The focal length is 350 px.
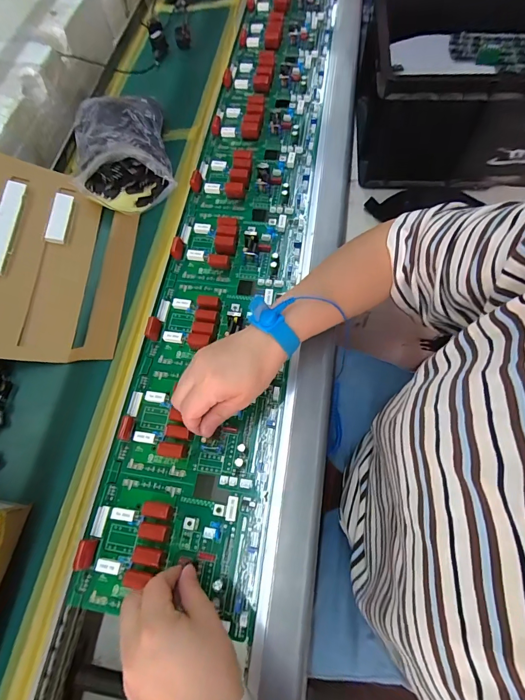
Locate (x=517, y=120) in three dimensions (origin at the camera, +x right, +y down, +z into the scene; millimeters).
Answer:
(457, -410, 634)

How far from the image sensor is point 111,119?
490mm

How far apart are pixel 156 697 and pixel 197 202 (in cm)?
52.3

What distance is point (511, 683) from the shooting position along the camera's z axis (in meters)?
0.173

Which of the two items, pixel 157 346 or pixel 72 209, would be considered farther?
pixel 72 209

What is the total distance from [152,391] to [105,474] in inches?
3.87

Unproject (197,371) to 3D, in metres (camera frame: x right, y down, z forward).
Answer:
(-0.060, 0.020, 0.326)

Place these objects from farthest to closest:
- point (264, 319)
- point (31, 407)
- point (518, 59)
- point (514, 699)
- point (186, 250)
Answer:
point (518, 59) > point (186, 250) > point (31, 407) > point (264, 319) > point (514, 699)

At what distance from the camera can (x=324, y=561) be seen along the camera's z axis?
486 millimetres

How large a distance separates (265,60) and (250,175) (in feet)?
0.817

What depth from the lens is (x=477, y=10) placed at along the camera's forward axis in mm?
808

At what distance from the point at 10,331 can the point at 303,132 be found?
19.42 inches

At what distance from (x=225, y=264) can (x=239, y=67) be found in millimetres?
418

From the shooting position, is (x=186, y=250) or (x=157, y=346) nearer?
(x=157, y=346)

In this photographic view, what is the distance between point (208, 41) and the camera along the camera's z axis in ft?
2.134

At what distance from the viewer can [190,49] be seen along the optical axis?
2.091 feet

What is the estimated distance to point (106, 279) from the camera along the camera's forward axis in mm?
459

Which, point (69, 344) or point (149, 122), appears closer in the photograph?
point (69, 344)

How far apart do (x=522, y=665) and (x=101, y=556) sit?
33.2 centimetres

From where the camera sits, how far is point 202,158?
0.550 meters

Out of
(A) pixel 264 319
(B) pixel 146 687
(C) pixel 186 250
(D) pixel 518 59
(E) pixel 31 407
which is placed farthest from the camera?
(D) pixel 518 59

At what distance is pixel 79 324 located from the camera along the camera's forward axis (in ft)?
1.431

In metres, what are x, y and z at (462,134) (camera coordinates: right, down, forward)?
(0.376, -0.405, 0.666)
